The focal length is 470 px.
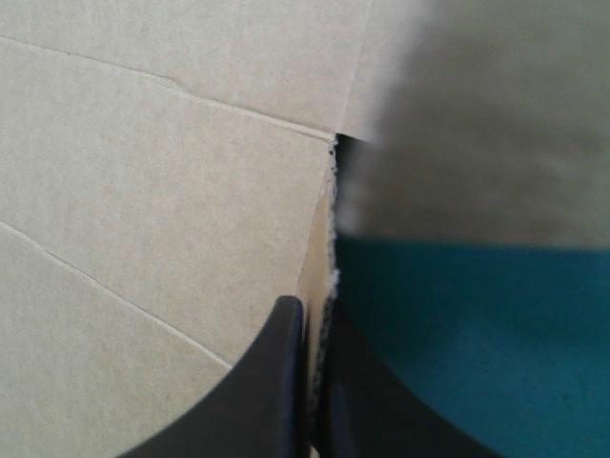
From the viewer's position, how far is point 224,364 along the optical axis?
20.2 centimetres

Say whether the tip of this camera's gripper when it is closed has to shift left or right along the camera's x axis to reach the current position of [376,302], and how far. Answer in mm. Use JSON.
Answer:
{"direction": "right", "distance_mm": 24}

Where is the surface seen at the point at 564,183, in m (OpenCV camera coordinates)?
(0.073, -0.007, 0.133)

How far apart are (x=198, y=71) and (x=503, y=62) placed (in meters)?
0.115

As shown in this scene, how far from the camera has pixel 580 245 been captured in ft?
0.436

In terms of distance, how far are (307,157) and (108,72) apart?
11.1cm

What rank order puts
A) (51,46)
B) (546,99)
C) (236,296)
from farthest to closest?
(51,46) > (236,296) > (546,99)

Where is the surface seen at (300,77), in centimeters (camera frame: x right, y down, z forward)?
(-0.1, -4.6, 17.0)

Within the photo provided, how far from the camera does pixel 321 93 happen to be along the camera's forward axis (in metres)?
0.166

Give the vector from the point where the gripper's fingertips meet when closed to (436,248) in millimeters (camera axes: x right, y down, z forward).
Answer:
(42, -19, 31)

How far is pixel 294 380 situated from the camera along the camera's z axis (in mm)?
84

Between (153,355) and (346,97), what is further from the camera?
(153,355)

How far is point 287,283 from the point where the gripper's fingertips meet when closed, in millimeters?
61

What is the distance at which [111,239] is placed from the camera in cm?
22.8

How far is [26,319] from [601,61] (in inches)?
11.66

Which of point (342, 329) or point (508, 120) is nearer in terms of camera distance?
point (342, 329)

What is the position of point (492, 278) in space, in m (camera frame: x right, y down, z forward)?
(0.058, 0.022, 0.145)

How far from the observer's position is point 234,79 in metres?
0.184

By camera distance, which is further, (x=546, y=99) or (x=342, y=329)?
(x=546, y=99)

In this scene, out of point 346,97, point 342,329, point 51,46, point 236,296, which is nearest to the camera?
point 342,329

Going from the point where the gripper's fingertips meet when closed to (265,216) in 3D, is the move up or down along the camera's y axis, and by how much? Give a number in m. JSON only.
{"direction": "up", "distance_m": 0.029}

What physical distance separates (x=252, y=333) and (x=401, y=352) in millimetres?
63

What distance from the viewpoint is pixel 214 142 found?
19.2 centimetres

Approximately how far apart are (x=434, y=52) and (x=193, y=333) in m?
0.151

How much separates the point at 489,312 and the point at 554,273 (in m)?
0.022

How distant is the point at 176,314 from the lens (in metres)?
0.213

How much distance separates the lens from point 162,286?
215 mm
